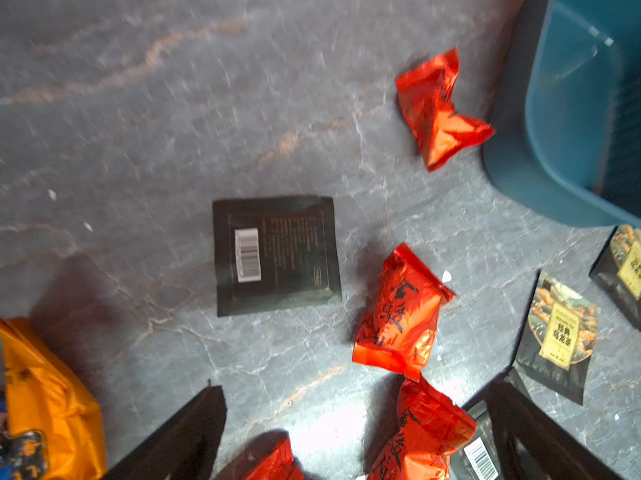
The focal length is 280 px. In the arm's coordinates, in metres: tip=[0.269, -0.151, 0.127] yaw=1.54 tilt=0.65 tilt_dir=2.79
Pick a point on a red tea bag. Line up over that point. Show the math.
Red tea bag: at (438, 428)
Where the gripper would land: (320, 335)
Offset right in the image: about 0.076 m
Offset up in the image: about -0.053 m
Image right, in the arm's axes = (cos(yaw), sin(yaw)) = (cos(1.54), sin(1.54)) = (0.031, 1.000)
Image up, in the arm's axes = (-sin(yaw), cos(yaw)) = (-1.000, 0.031)
Move = offset right * image right + offset up * image up = 0.076 * (0.031, 1.000) + (-0.053) * (-1.000, 0.031) = (0.055, 0.074) m
New position = tip + move = (0.269, -0.151) + (0.055, 0.074) = (0.324, -0.077) m
Distance to move = sqrt(0.055^2 + 0.074^2) = 0.092 m
Lined up to begin with (within 0.02 m)? 0.092 >= 0.02, so no
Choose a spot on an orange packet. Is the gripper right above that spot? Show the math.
Orange packet: at (446, 132)
Where the gripper would land: (320, 335)
Offset right in the image: about 0.089 m
Offset up in the image: about 0.144 m
Image right, in the arm's axes = (cos(yaw), sin(yaw)) = (cos(1.54), sin(1.54)) = (0.031, 1.000)
Image up, in the arm's axes = (-sin(yaw), cos(yaw)) = (-1.000, 0.031)
Move = offset right * image right + offset up * image up = 0.089 * (0.031, 1.000) + 0.144 * (-1.000, 0.031) = (-0.141, 0.093) m
New position = tip + move = (0.269, -0.151) + (-0.141, 0.093) = (0.128, -0.058) m
Distance to move = sqrt((-0.141)^2 + 0.093^2) = 0.169 m
Lined up (within 0.02 m)? 0.169 >= 0.02, so no
